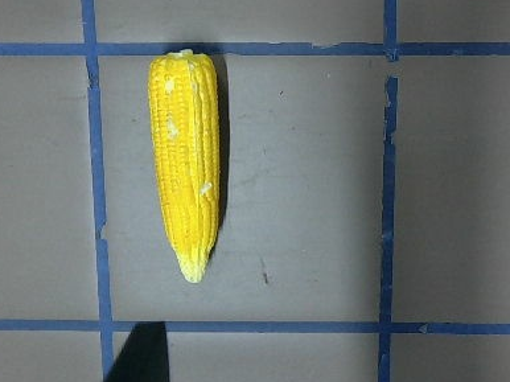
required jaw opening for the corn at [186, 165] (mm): 41
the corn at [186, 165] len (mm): 161
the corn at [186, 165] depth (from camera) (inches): 15.7
